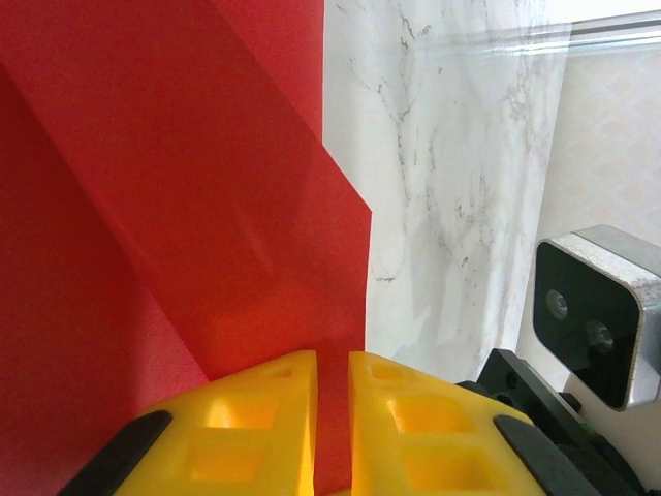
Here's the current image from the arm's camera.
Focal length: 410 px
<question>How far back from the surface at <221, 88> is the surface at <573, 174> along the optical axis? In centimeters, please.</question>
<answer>55.7</answer>
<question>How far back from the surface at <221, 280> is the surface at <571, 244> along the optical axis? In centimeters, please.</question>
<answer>3.9</answer>
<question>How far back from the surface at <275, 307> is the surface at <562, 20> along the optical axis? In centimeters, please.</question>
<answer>41.5</answer>
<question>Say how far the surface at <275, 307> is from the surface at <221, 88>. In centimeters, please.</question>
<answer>4.6</answer>
